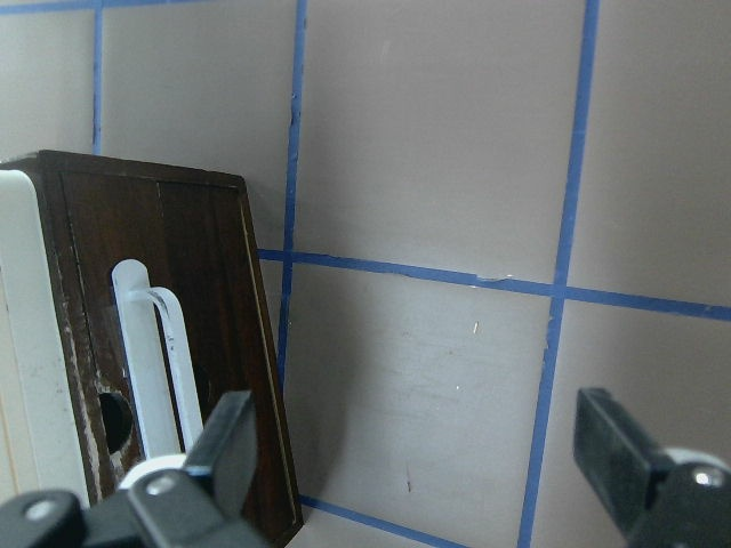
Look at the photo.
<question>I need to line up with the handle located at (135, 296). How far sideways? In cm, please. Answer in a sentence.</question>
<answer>The lateral move that lines the hand up with the handle located at (135, 296) is 16.9 centimetres left.</answer>
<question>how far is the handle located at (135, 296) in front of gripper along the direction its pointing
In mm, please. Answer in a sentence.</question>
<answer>Along the gripper's pointing direction, the handle located at (135, 296) lies ahead of the fingertips by 180 millimetres.</answer>
